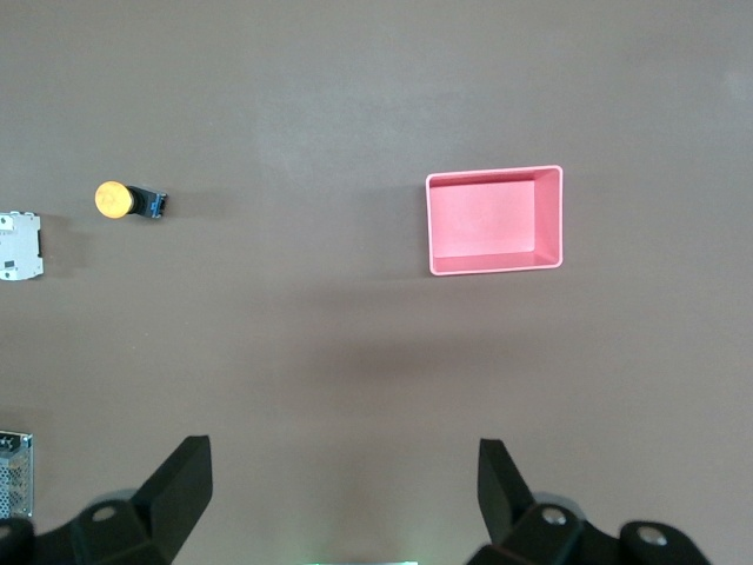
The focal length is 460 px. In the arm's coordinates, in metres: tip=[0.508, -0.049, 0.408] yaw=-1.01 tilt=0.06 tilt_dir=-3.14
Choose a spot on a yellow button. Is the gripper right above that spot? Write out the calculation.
Yellow button: at (113, 199)
Spot straight below the gripper: (377, 277)
Error right in the image ≈ -0.278 m
Error up in the image ≈ 0.099 m
Image right, in the arm's axes = (cos(yaw), sin(yaw)) = (cos(-1.01), sin(-1.01)) = (0.532, -0.847)
Image up, in the arm's axes = (-sin(yaw), cos(yaw)) = (0.847, 0.532)
Move = error right · image right + error up · image up = -0.278 · (0.532, -0.847) + 0.099 · (0.847, 0.532) = (-0.064, 0.288) m
Target = tip + move = (0.508, -0.049) + (-0.064, 0.288) = (0.444, 0.239) m
Distance to move = √((-0.064)² + 0.288²) = 0.295 m
Lined up (within 0.02 m)? 0.295 ≥ 0.02, so no
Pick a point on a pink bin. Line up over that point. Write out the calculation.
Pink bin: at (495, 220)
Spot straight below the gripper: (377, 277)
Error right in the image ≈ 0.145 m
Error up in the image ≈ 0.069 m
Image right, in the arm's axes = (cos(yaw), sin(yaw)) = (cos(-1.01), sin(-1.01)) = (0.532, -0.847)
Image up, in the arm's axes = (-sin(yaw), cos(yaw)) = (0.847, 0.532)
Move = error right · image right + error up · image up = 0.145 · (0.532, -0.847) + 0.069 · (0.847, 0.532) = (0.136, -0.086) m
Target = tip + move = (0.508, -0.049) + (0.136, -0.086) = (0.644, -0.135) m
Distance to move = √(0.136² + (-0.086)²) = 0.161 m
Lined up already (within 0.02 m)? 0.161 ≥ 0.02, so no
